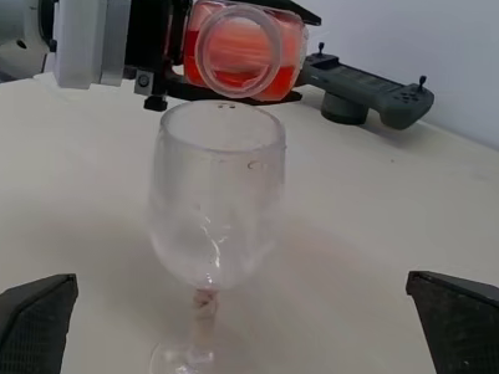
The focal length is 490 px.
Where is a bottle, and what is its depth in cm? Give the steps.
Pixel: (243, 47)
Opposite edges: (185, 42), (303, 61)
Size in the image = √((303 - 185)² + (61 - 42)²) = 120 px
Physical size ≈ 6.1 cm
Distance = focal length · physical size / size in the image = 490 · 6.1 / 120 = 24.9 cm
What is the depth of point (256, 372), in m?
0.320
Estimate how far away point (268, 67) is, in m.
0.240
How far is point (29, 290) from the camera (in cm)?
8.8
